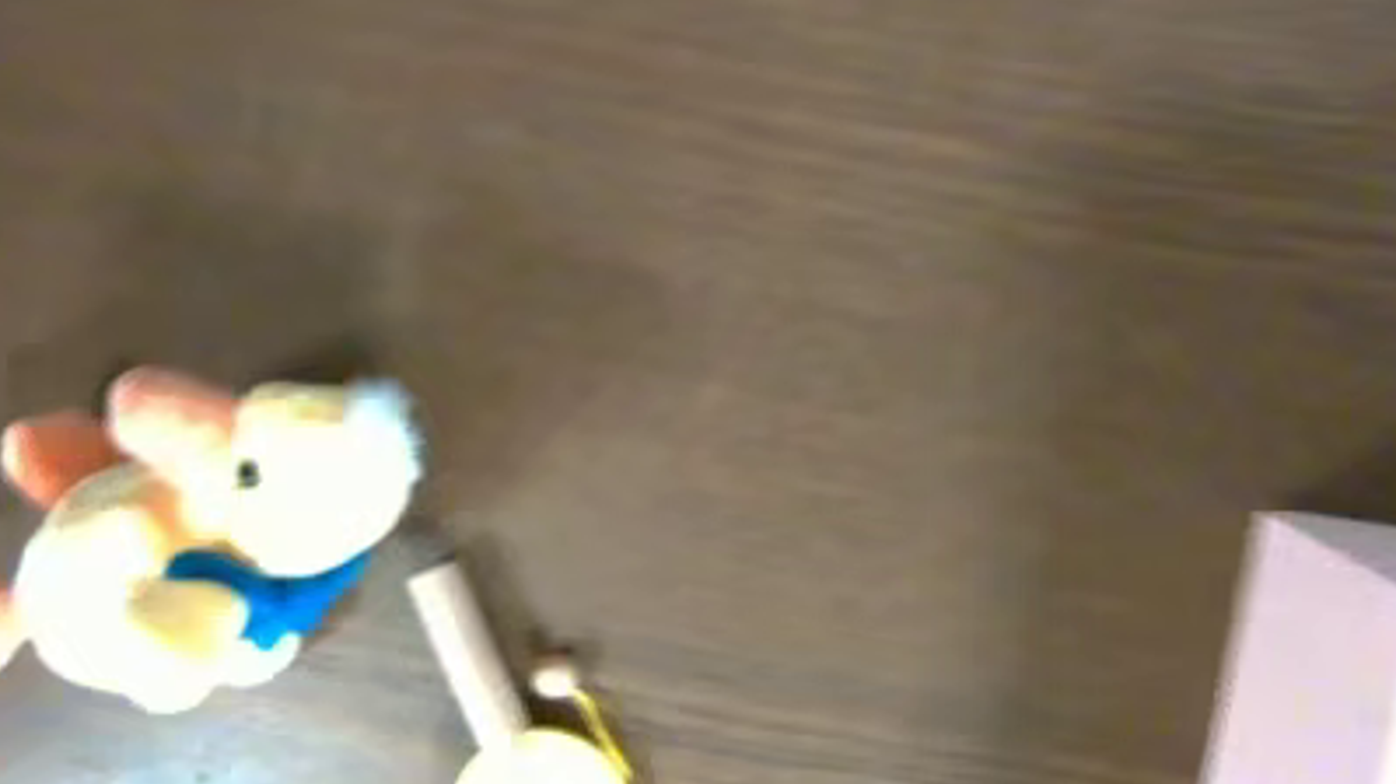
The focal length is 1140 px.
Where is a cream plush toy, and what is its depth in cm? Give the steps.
Position in the image: (225, 498)
Edge pixels: (154, 708), (174, 373)
Size in pixels = sqrt((174 - 154)^2 + (708 - 373)^2) = 336 px
Actual size ≈ 8.1 cm
Depth = focal length * actual size / size in pixels = 1140 * 8.1 / 336 = 27.5 cm
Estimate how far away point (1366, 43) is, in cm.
26.8
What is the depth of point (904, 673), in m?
0.310
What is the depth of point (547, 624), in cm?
33.2
